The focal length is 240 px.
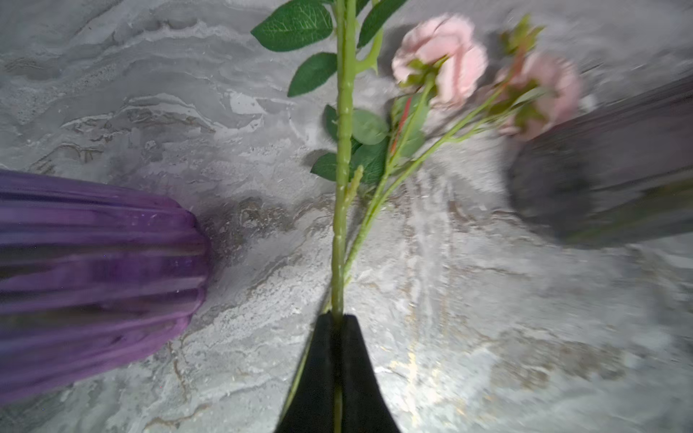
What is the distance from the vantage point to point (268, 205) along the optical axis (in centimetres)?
21.1

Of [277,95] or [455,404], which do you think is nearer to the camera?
[455,404]

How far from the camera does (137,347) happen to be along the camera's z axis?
0.146 m

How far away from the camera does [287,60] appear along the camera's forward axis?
9.52 inches

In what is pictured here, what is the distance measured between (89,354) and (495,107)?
325 mm

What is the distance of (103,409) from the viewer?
0.173 m

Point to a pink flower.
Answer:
(440, 52)

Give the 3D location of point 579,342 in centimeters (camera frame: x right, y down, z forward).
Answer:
(20.5, 11.3, 20.8)

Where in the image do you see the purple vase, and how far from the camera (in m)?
(94, 270), 0.105 m

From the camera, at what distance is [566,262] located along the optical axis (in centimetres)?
22.1

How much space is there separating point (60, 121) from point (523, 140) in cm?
43.2

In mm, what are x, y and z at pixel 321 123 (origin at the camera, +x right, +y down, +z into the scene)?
(-19, -71, 231)

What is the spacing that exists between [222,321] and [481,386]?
0.213 metres

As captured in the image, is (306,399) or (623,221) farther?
(623,221)

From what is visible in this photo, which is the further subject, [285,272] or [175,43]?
[175,43]

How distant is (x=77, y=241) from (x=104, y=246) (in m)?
0.011

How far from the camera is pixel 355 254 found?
8.12 inches

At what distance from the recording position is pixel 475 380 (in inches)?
7.71

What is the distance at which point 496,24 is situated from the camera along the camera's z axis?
0.272 m
